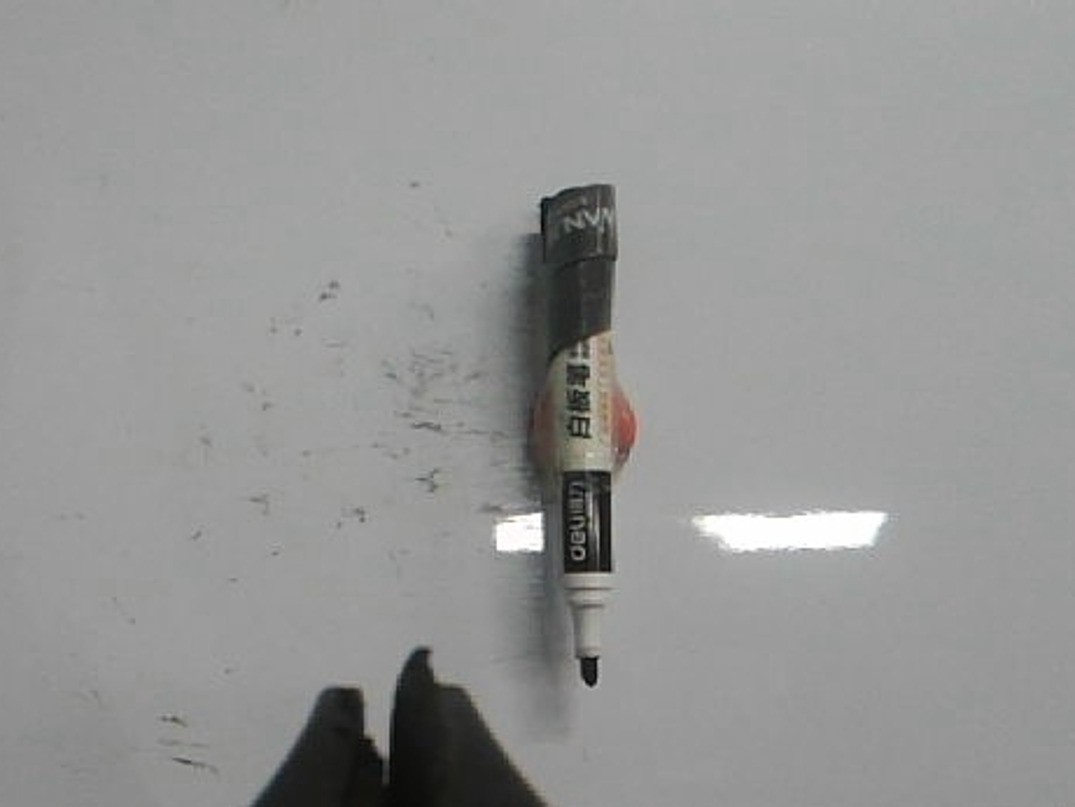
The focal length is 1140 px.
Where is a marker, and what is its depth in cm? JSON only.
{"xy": [584, 467], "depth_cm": 31.3}
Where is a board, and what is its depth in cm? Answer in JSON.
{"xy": [3, 281], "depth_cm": 34.3}
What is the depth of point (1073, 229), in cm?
34.5
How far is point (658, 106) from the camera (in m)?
0.35
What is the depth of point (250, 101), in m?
0.35
